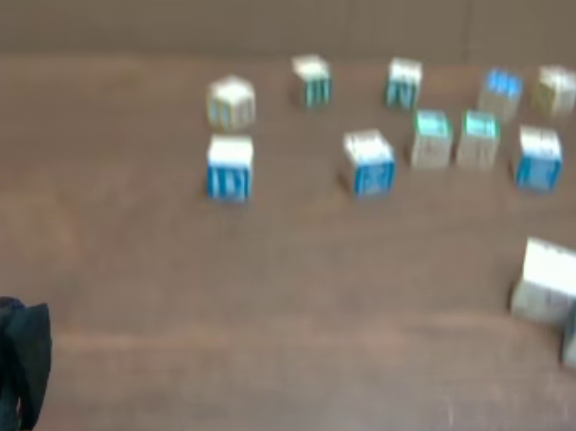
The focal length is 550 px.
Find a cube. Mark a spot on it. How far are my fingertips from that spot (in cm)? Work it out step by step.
Where the fingertips would meet: at (294, 331), depth ≈ 9.5 cm
Cube: at (546, 290), depth ≈ 30.2 cm
Ahead = object depth − fingertip depth = 30.2 − 9.5 = 20.7 cm
Right of the fingertips ≈ 13.7 cm
Down from the fingertips ≈ 5.1 cm
Total distance = √(ahead² + right² + down²) = √(20.7² + 13.7² + 5.1²) = 25.3 cm
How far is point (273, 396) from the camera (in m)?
0.263
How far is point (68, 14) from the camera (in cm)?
58.9
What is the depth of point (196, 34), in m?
0.612
